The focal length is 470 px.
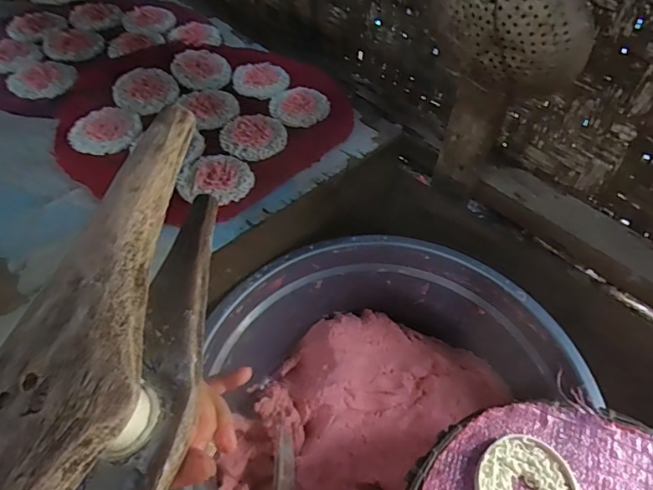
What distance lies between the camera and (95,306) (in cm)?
19.9

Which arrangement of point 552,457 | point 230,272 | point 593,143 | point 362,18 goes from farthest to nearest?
1. point 362,18
2. point 593,143
3. point 230,272
4. point 552,457

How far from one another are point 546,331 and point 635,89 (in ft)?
1.100

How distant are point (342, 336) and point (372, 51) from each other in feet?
1.703

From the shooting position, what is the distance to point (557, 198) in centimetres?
66.9

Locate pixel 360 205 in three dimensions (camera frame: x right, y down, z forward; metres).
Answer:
(0.047, -0.053, 0.634)

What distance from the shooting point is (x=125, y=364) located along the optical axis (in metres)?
0.192

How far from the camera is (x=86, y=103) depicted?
588 mm

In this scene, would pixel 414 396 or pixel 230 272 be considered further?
pixel 414 396

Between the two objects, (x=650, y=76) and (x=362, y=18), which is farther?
(x=362, y=18)

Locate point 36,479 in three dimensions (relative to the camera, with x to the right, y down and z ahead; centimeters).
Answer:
(-10.1, 8.2, 17.1)

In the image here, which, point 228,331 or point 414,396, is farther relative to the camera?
point 414,396

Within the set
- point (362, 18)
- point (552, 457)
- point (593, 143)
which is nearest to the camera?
point (552, 457)

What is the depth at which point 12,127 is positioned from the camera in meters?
0.573

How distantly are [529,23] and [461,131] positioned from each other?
0.205m

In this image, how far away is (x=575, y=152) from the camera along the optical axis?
0.674m

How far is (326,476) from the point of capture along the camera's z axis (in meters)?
0.514

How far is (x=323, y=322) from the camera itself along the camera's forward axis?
0.644 meters

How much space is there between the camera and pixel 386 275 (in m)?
0.616

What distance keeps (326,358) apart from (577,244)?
0.375 metres

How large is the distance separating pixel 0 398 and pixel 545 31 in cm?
47.5

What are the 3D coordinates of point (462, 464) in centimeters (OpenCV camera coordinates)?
(12.0, 19.3, 41.1)

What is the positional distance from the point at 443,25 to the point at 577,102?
26.4 centimetres
